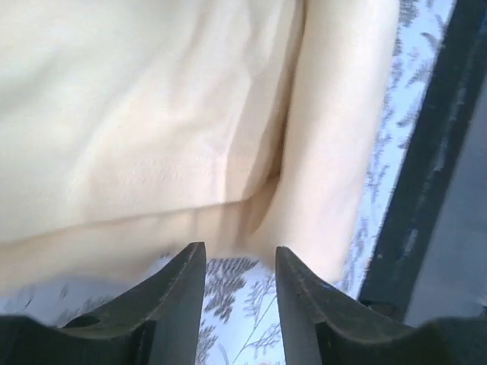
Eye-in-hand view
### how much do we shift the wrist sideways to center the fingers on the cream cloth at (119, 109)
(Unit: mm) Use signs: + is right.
-45

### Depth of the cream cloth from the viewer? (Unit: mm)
139

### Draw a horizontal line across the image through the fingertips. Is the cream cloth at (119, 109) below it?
no

